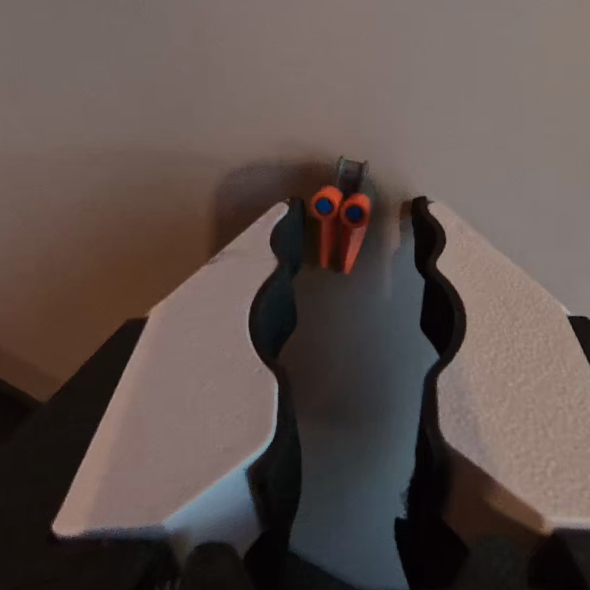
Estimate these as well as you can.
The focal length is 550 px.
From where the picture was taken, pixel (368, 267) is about 15 centimeters away.
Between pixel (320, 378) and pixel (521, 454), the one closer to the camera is pixel (521, 454).
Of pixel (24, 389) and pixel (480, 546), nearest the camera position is pixel (480, 546).
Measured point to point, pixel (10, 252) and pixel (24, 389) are 4 centimeters apart.
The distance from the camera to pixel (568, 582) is 6 centimeters.
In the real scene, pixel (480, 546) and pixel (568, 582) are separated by 1 centimeter, point to point.
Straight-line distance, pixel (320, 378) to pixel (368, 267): 3 centimeters.
